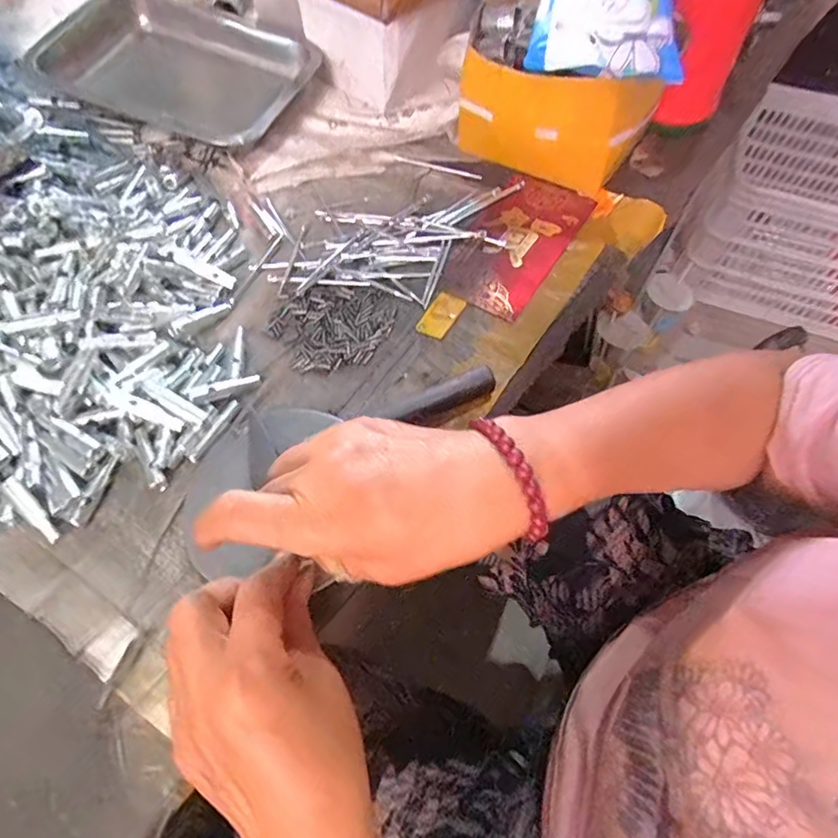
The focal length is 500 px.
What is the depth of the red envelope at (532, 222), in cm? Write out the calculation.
Edge pixels: (554, 185), (468, 304)
Physical size ≈ 12.9 cm
Apparent size = √((554 - 468)² + (304 - 185)²) = 147 px
Distance = focal length × physical size / apparent size = 500 × 12.9 / 147 = 43.9 cm
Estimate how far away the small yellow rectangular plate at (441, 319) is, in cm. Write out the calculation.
Edge pixels: (454, 296), (425, 336)
Physical size ≈ 4.0 cm
Apparent size = √((454 - 425)² + (336 - 296)²) = 49 px
Distance = focal length × physical size / apparent size = 500 × 4.0 / 49 = 40.8 cm
